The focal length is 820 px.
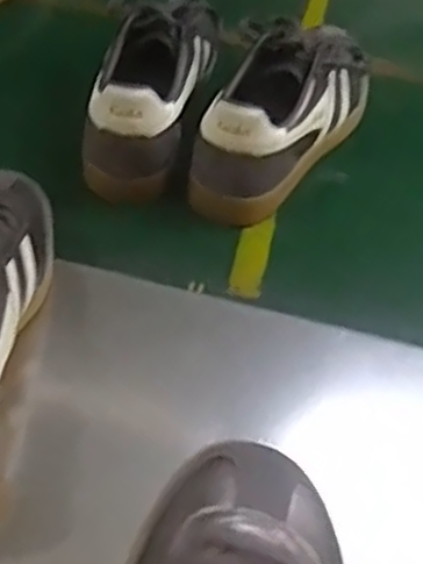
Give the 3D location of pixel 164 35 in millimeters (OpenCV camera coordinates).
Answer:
(-40, -208, 695)

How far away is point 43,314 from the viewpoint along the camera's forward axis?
569 mm

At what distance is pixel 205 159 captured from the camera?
0.658 m

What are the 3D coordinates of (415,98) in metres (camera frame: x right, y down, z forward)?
(0.198, -0.179, 0.820)

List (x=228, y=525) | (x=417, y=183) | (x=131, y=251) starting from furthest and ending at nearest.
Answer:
(x=417, y=183)
(x=131, y=251)
(x=228, y=525)

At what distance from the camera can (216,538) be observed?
12.44 inches

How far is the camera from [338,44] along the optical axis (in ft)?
2.423

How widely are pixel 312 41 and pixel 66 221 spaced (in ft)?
0.840

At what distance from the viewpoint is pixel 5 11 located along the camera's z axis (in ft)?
2.921

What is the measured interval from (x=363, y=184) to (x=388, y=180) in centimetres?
2.5

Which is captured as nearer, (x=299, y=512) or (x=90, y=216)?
(x=299, y=512)

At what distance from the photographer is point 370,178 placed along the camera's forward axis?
0.786 meters

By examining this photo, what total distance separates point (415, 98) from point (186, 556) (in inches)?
24.53

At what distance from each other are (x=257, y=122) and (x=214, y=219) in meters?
0.099

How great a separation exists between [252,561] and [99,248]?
1.210 feet

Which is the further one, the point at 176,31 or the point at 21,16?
the point at 21,16

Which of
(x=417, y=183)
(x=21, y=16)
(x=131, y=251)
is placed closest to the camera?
(x=131, y=251)

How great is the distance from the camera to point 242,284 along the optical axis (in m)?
0.636

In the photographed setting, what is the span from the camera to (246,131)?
61.6 centimetres

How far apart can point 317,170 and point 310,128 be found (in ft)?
0.320

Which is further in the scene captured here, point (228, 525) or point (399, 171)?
point (399, 171)

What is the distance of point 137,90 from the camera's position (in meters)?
0.615

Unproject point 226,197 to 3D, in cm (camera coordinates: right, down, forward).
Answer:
(1.1, -6.9, 66.9)
